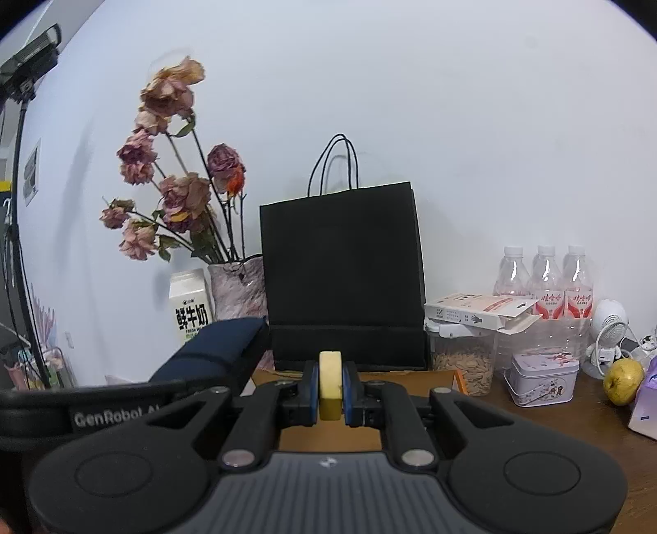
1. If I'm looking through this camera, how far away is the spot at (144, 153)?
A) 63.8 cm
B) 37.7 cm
B) 37.7 cm
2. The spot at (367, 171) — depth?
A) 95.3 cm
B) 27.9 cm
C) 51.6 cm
C) 51.6 cm
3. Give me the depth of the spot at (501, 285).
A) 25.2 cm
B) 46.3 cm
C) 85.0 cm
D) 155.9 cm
B) 46.3 cm
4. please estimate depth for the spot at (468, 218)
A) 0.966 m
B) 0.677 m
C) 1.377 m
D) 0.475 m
D) 0.475 m
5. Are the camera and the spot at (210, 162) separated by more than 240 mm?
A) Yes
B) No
A) Yes
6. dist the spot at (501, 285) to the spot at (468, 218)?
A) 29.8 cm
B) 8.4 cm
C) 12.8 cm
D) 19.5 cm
C) 12.8 cm
